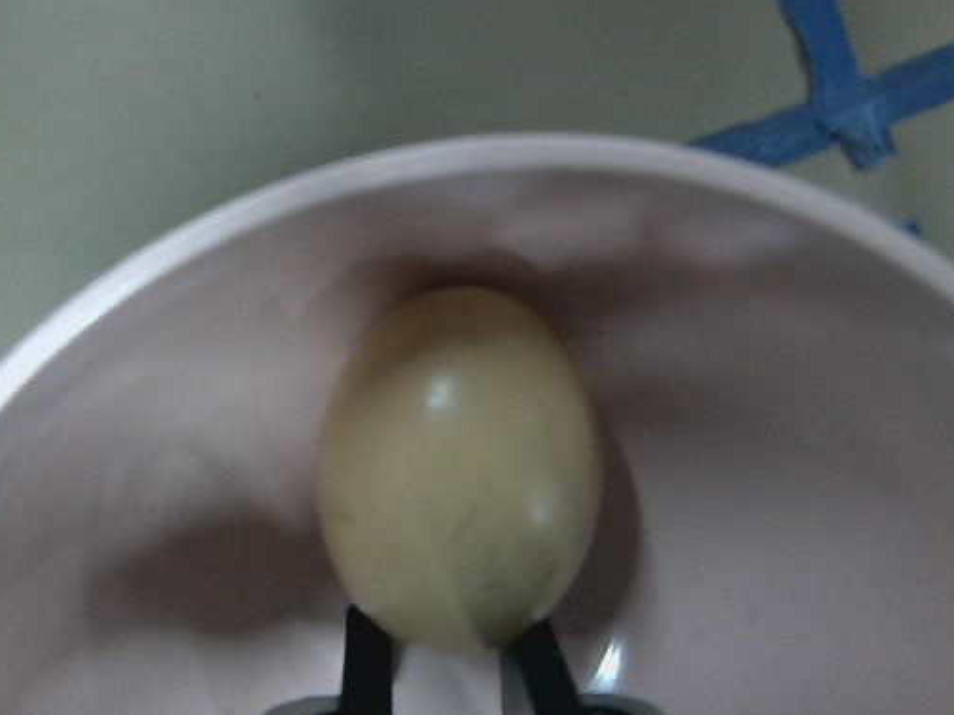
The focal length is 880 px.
Does dragging the pink bowl located at (52, 462) rightward take it away from the middle of the image?
no
Looking at this photo directly, which side of the picture is the pink bowl located at (52, 462) on, right or left?
left
